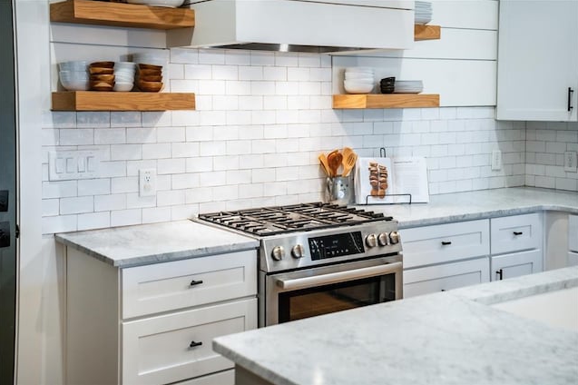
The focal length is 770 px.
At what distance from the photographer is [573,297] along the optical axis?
2.22 meters

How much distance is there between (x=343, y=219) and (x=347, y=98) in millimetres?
797

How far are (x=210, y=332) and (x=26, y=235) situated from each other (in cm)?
91

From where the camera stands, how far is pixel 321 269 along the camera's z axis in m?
3.37

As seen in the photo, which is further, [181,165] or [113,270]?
[181,165]

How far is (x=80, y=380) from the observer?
3365 millimetres

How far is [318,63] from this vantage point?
13.6 ft

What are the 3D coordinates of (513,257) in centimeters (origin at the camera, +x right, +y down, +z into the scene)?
(124, 36, 428)

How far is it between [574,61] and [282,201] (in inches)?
74.0

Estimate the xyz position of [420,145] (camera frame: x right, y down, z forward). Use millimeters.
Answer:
(790, -281, 4649)

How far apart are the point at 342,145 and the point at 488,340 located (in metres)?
2.66

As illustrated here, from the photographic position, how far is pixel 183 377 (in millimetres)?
3092

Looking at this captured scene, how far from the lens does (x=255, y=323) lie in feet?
10.7

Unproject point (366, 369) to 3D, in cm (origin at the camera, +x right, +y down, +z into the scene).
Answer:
(16, 36, 156)

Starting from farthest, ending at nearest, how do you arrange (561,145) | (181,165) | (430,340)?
(561,145), (181,165), (430,340)

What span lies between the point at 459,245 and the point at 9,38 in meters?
2.39

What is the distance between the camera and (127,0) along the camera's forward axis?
332 centimetres

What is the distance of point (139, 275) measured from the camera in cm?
294

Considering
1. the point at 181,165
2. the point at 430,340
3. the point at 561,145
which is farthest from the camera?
the point at 561,145

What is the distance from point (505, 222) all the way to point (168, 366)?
2.08 meters

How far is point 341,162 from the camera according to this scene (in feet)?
13.9

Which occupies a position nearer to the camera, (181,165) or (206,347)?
(206,347)

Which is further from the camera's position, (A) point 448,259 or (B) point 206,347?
(A) point 448,259
